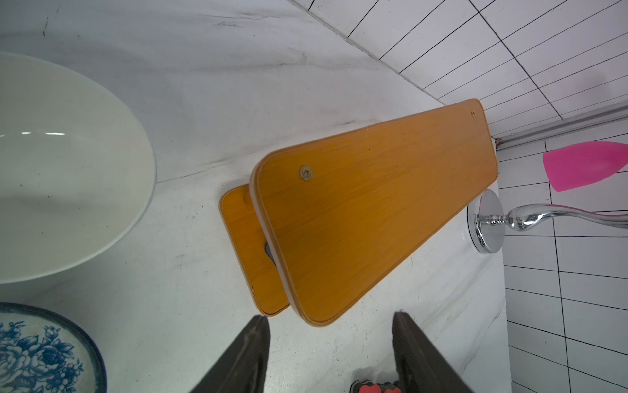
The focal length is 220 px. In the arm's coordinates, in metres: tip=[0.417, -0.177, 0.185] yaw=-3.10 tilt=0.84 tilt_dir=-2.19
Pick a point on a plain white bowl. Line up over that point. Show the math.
Plain white bowl: pixel (79, 172)
Going straight down, the gripper lands at: (300, 308)
Error right in the picture ≈ -0.122 m
Error up in the picture ≈ 0.082 m
Picture right, in the arm's axes = (cos(yaw), sin(yaw)) = (cos(-3.10), sin(-3.10)) = (-0.999, -0.042)
Picture up, in the arm's axes = (-sin(yaw), cos(yaw)) = (0.042, -0.999)
Move = error right · picture right + error up · picture up = -0.122 · (-0.999, -0.042) + 0.082 · (0.042, -0.999) = (0.125, -0.077) m
Goal = tip + move = (0.417, -0.177) + (0.125, -0.077) = (0.542, -0.254) m
Distance to move = √(0.125² + (-0.077)²) = 0.147 m
Lined up before moving (within 0.02 m)? 0.147 ≥ 0.02, so no
